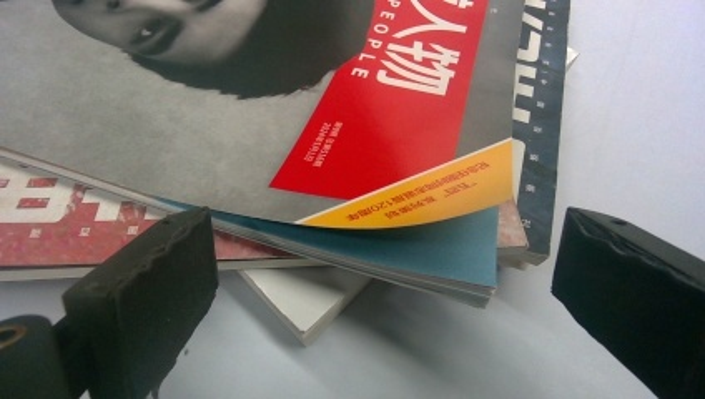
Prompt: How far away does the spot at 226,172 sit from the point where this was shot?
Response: 112 millimetres.

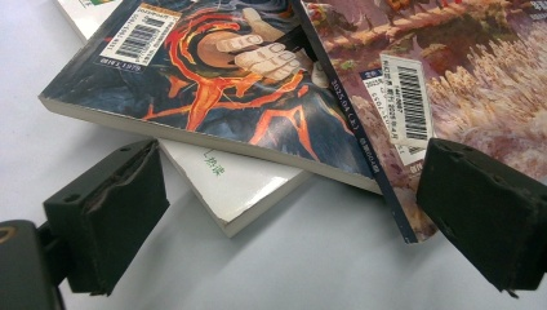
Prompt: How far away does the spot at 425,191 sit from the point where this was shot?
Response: 85 millimetres.

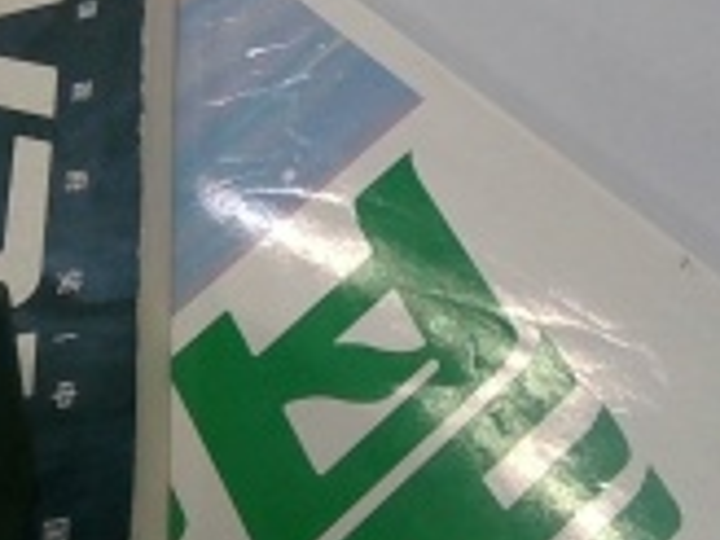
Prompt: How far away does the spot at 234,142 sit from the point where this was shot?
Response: 126 millimetres.

